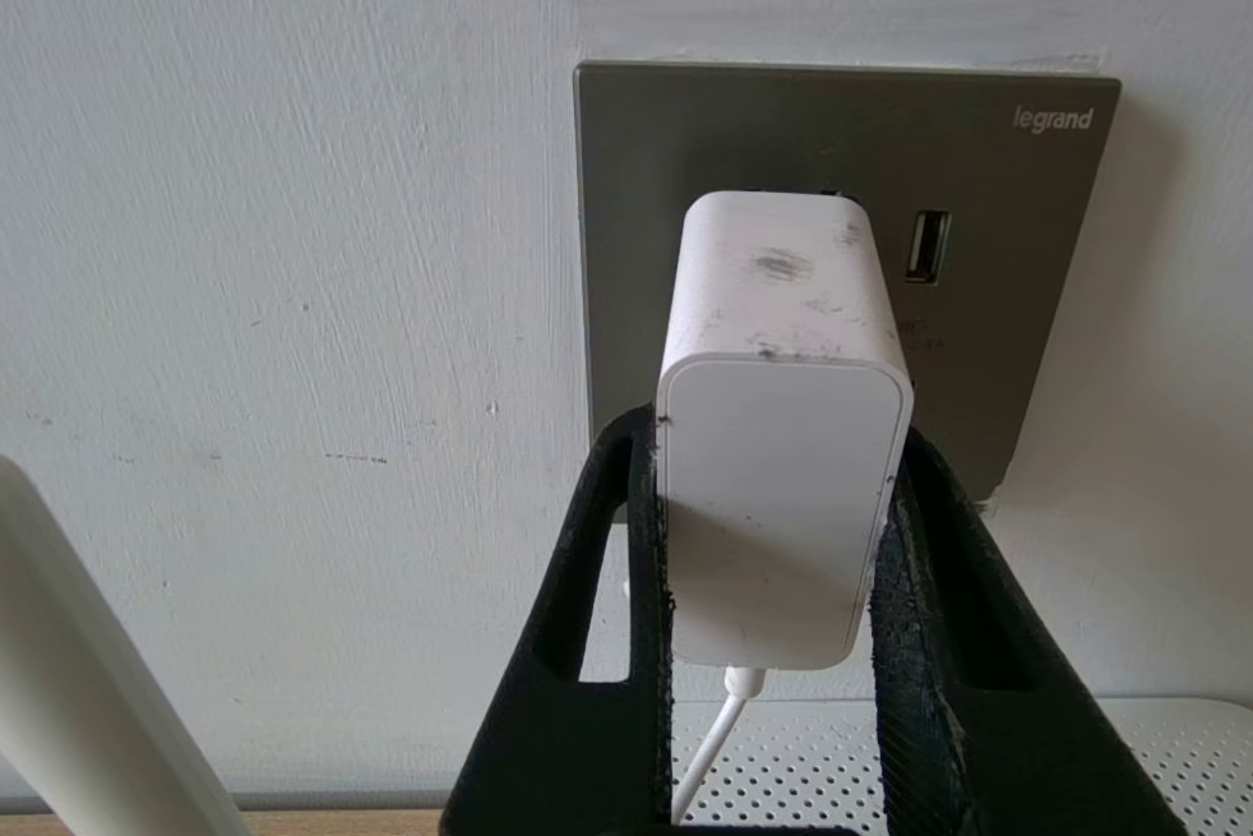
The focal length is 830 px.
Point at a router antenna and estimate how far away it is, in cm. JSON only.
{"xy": [37, 675], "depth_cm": 6.6}
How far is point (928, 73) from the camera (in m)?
0.132
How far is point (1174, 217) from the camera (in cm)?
15.2
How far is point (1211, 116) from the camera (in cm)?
14.2
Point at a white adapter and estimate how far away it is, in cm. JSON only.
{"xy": [780, 484], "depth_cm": 10.6}
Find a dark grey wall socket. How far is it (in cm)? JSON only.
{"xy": [1018, 255], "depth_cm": 14.9}
